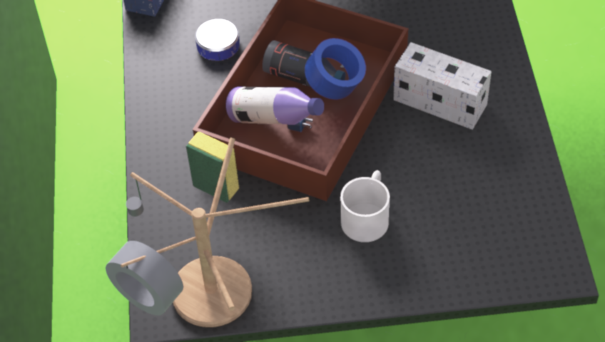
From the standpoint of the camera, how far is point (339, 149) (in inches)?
85.99

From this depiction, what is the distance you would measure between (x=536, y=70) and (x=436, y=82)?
41.28 inches

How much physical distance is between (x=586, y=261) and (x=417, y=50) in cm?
49.5

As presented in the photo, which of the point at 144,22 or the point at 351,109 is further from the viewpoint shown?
the point at 144,22

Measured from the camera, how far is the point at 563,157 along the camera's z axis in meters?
3.051

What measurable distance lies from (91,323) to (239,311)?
0.840m

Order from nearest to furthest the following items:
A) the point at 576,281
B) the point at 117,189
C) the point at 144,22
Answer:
1. the point at 576,281
2. the point at 144,22
3. the point at 117,189

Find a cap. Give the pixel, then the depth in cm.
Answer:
(134, 206), 199.5 cm

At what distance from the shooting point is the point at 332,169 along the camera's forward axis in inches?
85.68

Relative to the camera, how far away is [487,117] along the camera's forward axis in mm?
2315

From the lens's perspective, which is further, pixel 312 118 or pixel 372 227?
pixel 312 118

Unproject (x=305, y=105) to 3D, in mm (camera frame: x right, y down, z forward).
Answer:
(6, -114, 2189)

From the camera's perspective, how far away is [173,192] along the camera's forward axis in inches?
87.91

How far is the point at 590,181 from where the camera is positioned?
3005mm

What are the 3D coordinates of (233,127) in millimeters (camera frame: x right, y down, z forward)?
(-128, -81, 2317)

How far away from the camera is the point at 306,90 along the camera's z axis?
2366mm

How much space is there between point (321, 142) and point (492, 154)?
1.021 ft

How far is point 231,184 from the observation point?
2.093 m
